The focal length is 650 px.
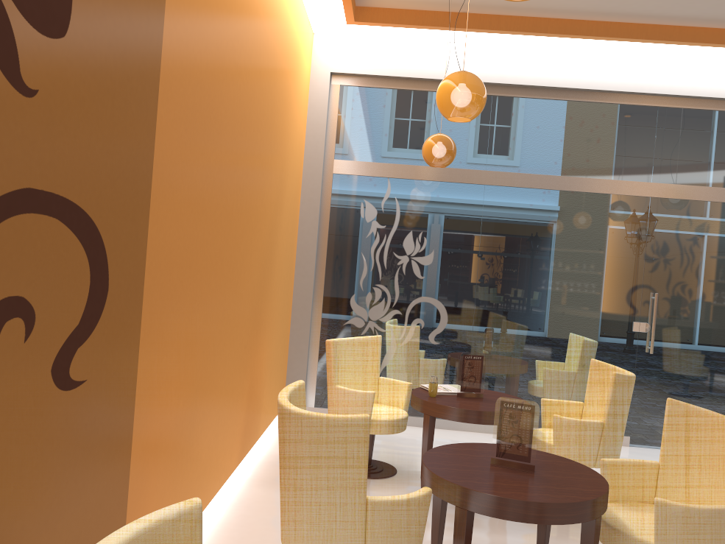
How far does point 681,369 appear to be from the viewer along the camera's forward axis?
6.52 metres

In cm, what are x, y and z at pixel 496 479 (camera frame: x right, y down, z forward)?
(61, 94, 296)

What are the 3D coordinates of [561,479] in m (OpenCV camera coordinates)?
(0.92, 0.96, 3.04)

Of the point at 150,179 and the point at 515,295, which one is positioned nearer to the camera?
the point at 150,179

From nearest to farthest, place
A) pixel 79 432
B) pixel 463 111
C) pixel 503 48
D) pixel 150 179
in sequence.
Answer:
pixel 79 432, pixel 150 179, pixel 463 111, pixel 503 48

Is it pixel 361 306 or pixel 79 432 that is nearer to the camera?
pixel 79 432

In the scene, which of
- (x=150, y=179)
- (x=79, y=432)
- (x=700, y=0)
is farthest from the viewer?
(x=700, y=0)

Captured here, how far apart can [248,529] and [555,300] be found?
13.1ft

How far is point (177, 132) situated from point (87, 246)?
0.91 m

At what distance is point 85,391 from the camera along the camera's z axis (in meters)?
2.15

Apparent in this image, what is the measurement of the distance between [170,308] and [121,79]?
107 cm

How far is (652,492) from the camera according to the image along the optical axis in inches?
137

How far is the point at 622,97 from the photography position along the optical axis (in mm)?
6510

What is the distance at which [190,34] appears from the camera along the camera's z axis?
114 inches

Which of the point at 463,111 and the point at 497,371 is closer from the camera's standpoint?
the point at 463,111

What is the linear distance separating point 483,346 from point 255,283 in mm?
2815

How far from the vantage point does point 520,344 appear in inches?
259

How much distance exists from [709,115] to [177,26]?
566cm

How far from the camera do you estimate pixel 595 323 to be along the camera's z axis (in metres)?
6.55

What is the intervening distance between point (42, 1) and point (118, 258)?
2.95ft

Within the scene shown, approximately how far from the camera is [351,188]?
6.65m

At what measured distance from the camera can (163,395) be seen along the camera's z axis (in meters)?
2.91

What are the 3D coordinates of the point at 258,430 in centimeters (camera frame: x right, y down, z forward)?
(-85, 129, 532)
